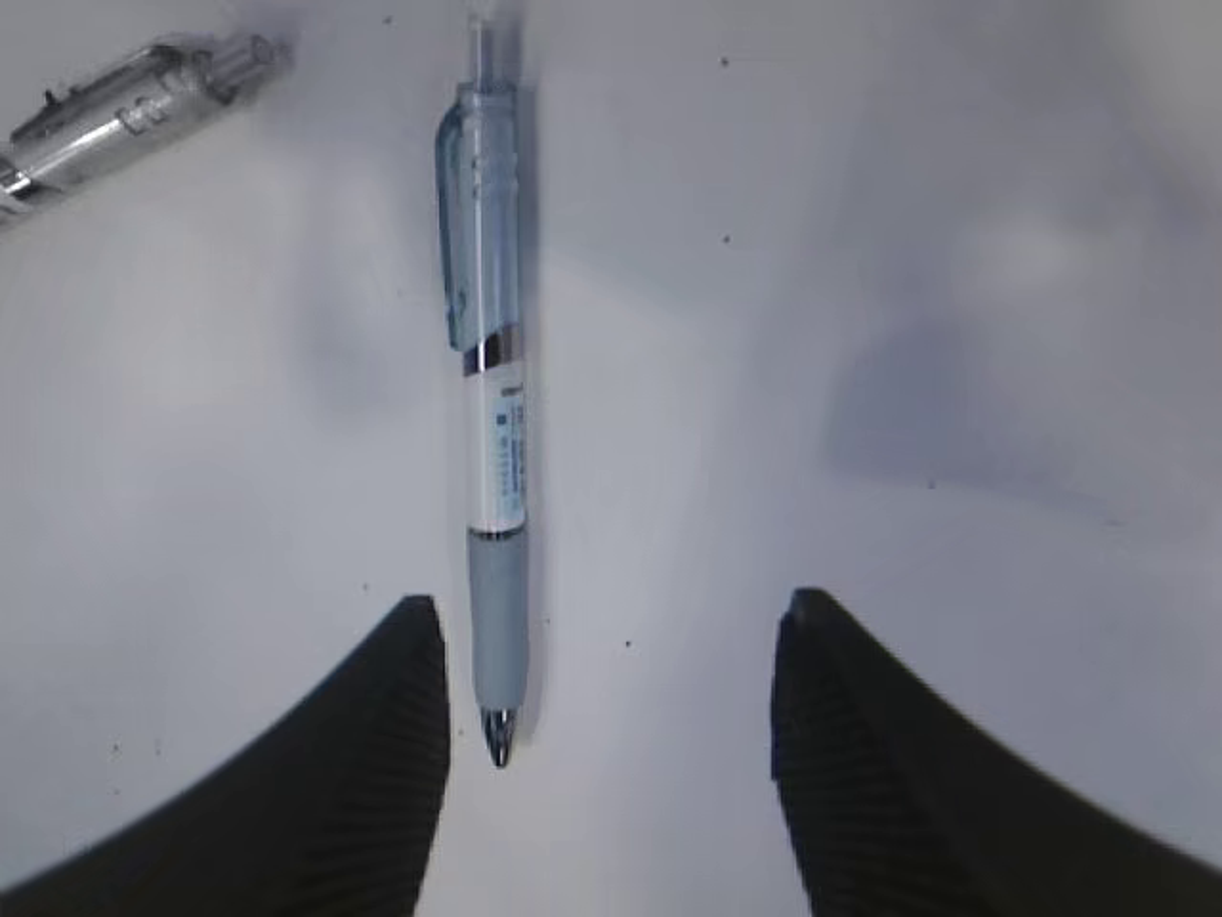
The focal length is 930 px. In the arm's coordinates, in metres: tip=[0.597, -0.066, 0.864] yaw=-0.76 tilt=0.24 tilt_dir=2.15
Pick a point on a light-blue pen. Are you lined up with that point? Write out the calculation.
Light-blue pen: at (478, 134)
Going straight down, the gripper lands at: (680, 427)
Gap right in the picture ≈ -0.038 m
Gap up in the picture ≈ 0.055 m
Picture right, in the arm's axes = (cos(yaw), sin(yaw)) = (cos(-0.76), sin(-0.76)) = (0.725, -0.689)
Picture up, in the arm's axes = (-sin(yaw), cos(yaw)) = (0.689, 0.725)
Move = gap right × picture right + gap up × picture up = -0.038 × (0.725, -0.689) + 0.055 × (0.689, 0.725) = (0.010, 0.066) m
New position = tip + move = (0.597, -0.066) + (0.010, 0.066) = (0.607, 0.000) m
Distance to move = √(0.010² + 0.066²) = 0.067 m
Lined up (within 0.02 m)? 0.067 ≥ 0.02, so no
